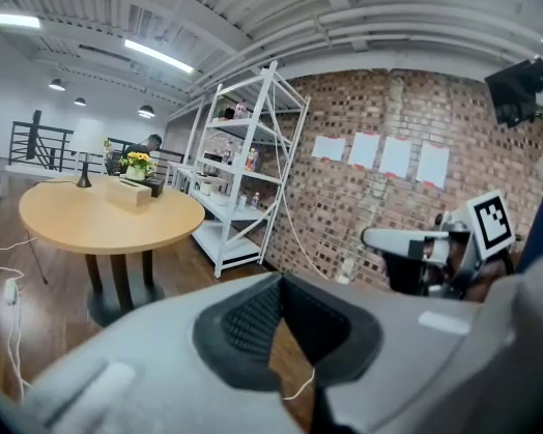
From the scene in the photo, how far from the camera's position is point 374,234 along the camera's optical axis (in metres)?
0.168

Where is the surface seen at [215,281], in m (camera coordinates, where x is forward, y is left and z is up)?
(1.294, 0.488, -0.567)

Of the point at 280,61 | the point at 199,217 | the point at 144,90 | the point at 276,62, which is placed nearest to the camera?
the point at 199,217

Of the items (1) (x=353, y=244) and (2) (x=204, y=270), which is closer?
(1) (x=353, y=244)

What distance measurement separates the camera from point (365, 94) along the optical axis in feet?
3.170

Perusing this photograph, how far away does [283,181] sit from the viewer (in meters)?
1.512

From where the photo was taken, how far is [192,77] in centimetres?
233.2

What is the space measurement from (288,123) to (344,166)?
812 mm

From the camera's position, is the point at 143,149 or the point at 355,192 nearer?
the point at 355,192

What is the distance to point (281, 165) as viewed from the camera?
1585 mm

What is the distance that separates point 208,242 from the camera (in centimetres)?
153.6

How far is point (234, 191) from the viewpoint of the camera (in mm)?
1155

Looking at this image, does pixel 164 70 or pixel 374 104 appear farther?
pixel 164 70

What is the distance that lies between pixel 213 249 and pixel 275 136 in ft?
3.927

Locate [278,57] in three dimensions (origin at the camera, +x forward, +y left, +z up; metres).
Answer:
(1.274, -0.071, 1.855)

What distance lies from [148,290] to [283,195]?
1.384m

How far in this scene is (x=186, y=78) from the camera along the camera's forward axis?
2298 mm

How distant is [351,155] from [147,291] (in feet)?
6.022

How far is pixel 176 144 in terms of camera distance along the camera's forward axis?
393.1cm

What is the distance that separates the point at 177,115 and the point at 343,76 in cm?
492.9

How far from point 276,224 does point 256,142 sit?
102.1 cm

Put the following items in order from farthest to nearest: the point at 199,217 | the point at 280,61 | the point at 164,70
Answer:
1. the point at 164,70
2. the point at 280,61
3. the point at 199,217

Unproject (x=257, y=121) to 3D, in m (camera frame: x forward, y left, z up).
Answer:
(1.027, 0.107, 0.707)
